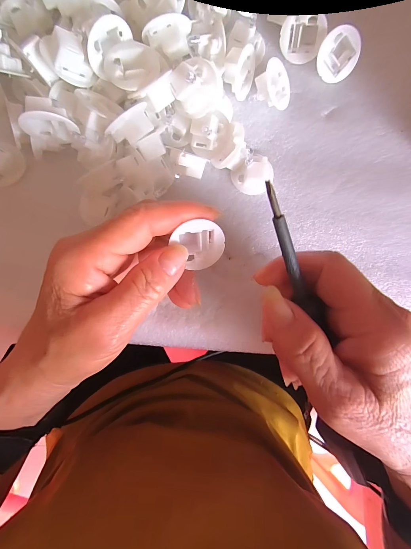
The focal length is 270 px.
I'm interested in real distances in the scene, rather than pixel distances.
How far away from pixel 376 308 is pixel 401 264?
0.427 feet

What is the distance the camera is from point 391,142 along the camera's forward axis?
0.723 ft

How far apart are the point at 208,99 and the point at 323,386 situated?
182 mm

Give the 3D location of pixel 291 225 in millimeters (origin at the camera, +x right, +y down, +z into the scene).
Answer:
(68, -39, 215)

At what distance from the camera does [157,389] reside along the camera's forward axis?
0.984 feet

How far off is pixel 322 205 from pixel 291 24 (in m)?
0.135

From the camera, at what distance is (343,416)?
12.5 centimetres

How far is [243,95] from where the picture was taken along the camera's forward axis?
21.0 centimetres

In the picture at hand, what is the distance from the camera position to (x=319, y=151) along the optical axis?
0.217 meters

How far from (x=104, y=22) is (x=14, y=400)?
21.7 cm

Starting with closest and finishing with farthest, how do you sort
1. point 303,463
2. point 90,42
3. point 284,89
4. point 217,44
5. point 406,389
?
1. point 406,389
2. point 90,42
3. point 217,44
4. point 284,89
5. point 303,463

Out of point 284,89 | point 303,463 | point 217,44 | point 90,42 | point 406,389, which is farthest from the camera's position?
point 303,463

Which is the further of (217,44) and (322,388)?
(217,44)

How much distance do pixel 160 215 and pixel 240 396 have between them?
24.6 centimetres

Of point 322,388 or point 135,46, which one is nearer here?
point 322,388

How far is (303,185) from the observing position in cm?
21.6

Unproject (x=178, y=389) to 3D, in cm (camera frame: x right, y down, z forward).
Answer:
(-3.0, 12.9, 30.4)

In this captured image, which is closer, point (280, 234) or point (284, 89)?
point (280, 234)

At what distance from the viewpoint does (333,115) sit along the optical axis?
0.218m

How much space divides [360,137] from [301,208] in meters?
0.075

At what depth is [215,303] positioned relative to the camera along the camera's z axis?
8.41 inches

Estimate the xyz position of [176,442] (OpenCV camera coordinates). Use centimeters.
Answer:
(-2.4, 14.0, 22.8)

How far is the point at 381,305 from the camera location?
0.404 feet
